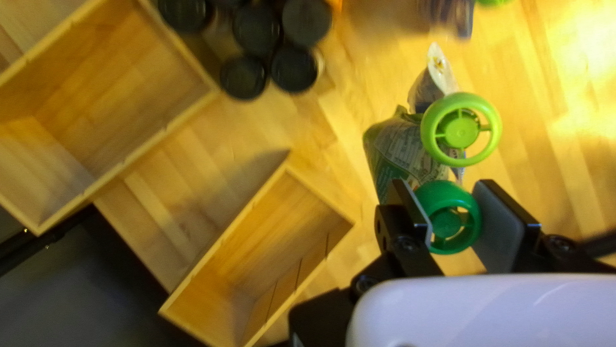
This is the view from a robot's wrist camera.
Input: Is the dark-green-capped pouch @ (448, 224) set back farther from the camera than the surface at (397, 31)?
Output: No
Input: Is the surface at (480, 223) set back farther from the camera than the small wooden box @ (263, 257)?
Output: No
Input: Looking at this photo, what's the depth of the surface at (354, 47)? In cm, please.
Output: It's about 39.9 cm away.
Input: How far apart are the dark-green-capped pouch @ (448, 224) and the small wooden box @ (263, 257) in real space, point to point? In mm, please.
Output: Somewhere around 403 mm.
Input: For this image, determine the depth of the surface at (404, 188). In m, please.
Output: It's 0.145 m away.
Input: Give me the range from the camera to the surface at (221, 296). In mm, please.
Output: 516 mm from the camera.
